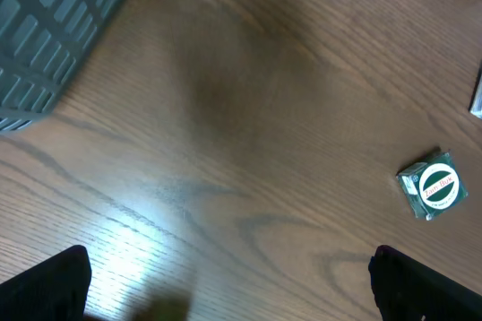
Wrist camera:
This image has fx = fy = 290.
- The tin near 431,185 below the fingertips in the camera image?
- No.
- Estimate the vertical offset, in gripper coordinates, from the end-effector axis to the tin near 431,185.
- Down 11.0 cm.
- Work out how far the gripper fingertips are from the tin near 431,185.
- About 35.7 cm.
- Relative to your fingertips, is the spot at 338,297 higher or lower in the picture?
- Lower.
